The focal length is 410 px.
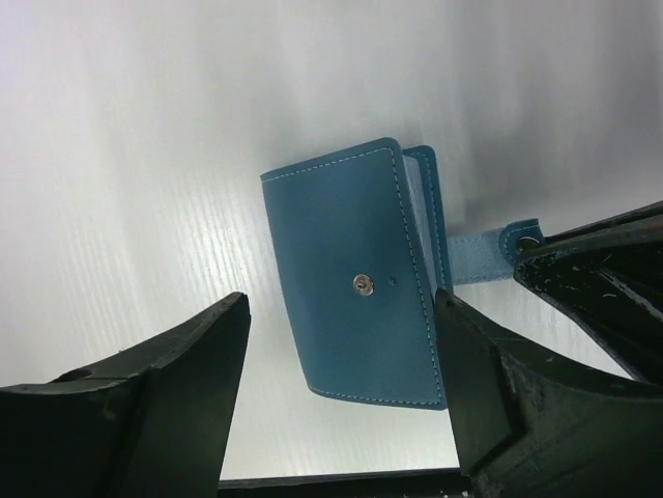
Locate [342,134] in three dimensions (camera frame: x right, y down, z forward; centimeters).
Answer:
(0.3, -5.2, 18.3)

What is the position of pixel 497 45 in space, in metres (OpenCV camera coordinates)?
(0.067, -0.085, 0.166)

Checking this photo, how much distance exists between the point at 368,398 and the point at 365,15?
0.550 feet

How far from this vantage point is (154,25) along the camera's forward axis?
0.187m

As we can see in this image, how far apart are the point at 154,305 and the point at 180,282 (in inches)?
0.83

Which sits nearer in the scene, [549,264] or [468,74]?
[549,264]

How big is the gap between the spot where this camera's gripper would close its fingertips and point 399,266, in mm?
28

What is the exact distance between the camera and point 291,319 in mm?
189

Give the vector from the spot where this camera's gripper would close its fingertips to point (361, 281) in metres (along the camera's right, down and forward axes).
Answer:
(0.009, -0.006, 0.018)

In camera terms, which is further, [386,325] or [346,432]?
[346,432]

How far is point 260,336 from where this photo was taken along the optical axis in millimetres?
210

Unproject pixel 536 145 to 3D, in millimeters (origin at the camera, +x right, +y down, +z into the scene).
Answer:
(85, -44, 171)

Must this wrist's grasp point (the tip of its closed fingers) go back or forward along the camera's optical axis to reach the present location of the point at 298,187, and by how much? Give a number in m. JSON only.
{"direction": "forward", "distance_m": 0.021}

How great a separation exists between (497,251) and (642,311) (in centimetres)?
5.7

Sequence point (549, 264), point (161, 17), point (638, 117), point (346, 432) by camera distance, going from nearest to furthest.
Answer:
1. point (549, 264)
2. point (638, 117)
3. point (161, 17)
4. point (346, 432)

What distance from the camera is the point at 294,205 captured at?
173 mm

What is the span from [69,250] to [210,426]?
16.4 centimetres

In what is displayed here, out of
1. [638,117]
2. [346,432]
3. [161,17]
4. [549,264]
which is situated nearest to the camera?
[549,264]

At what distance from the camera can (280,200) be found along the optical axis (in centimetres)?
17.6

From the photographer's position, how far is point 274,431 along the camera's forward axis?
220 mm

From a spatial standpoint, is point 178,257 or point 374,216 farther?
point 178,257

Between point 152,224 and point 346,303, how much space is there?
0.110 metres

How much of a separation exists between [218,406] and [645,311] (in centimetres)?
12.6

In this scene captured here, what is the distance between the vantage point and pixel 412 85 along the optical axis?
6.87 inches

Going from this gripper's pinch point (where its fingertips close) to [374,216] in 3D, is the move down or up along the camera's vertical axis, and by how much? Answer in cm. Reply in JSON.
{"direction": "up", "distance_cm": 3.2}

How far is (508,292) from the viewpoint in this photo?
0.607 ft

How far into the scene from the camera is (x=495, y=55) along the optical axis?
6.58 inches
